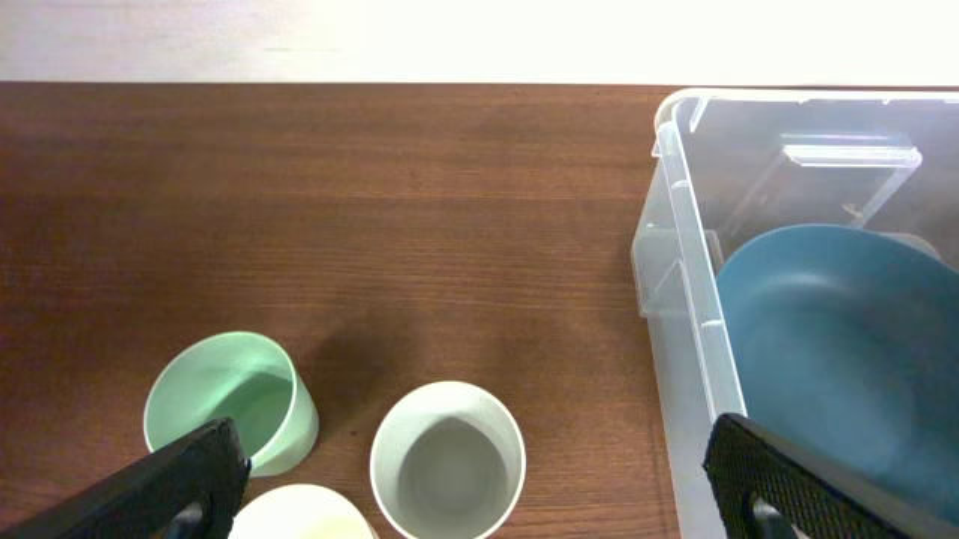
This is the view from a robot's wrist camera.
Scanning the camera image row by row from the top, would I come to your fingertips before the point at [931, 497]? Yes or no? yes
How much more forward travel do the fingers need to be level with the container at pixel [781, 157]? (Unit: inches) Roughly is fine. around 10 in
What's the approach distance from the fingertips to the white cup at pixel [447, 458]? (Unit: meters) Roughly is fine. around 0.16 m
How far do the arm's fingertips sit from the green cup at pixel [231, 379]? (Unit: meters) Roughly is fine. around 0.27 m
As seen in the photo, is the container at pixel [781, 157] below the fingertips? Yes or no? no
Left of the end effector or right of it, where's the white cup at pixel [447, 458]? left
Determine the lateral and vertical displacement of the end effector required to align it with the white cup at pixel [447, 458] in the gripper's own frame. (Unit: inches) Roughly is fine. left 1 in; down 7 in
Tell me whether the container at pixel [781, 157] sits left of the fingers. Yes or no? no
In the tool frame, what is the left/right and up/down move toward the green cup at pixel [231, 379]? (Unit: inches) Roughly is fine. left 6 in; down 5 in
